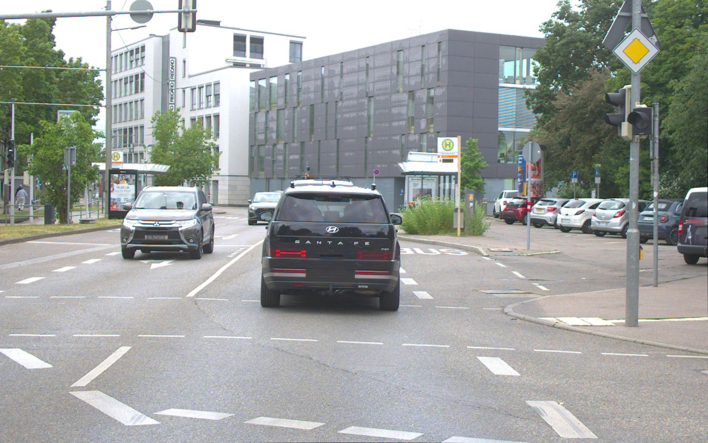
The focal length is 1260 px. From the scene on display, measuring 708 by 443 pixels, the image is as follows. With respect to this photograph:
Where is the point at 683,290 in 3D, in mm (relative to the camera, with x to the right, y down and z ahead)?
(5608, 1236, 21360)

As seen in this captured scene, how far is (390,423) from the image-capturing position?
28.9ft

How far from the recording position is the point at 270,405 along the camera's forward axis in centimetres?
939

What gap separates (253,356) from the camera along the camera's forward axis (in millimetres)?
12058

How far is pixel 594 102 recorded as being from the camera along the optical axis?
197ft

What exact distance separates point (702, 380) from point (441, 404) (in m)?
3.34

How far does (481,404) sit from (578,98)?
171ft

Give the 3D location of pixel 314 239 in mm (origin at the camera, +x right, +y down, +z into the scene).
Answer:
(-465, 283, 15959)

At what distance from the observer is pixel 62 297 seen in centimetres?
1868

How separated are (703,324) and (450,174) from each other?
108ft

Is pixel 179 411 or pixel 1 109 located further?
pixel 1 109

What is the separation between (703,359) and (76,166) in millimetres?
37748

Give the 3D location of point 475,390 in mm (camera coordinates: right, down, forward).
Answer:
(1008, 1402, 10291)

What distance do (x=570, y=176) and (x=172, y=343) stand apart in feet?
217

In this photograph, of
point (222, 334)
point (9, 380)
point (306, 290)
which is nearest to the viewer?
point (9, 380)

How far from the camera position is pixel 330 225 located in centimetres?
1601

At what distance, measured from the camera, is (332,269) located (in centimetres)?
1592

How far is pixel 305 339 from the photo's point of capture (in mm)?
13852

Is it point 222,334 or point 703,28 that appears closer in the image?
point 222,334

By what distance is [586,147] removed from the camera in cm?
6072

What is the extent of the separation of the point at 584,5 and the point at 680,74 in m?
18.0

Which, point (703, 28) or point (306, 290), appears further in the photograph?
point (703, 28)

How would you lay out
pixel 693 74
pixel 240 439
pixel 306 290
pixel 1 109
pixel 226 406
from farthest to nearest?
pixel 1 109
pixel 693 74
pixel 306 290
pixel 226 406
pixel 240 439
